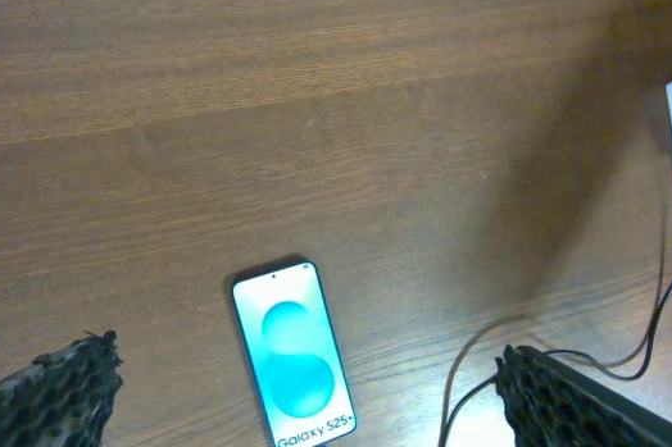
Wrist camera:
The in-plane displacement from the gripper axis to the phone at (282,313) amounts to 3 centimetres left and 15 centimetres down.
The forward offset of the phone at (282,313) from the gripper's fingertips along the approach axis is 21 centimetres.
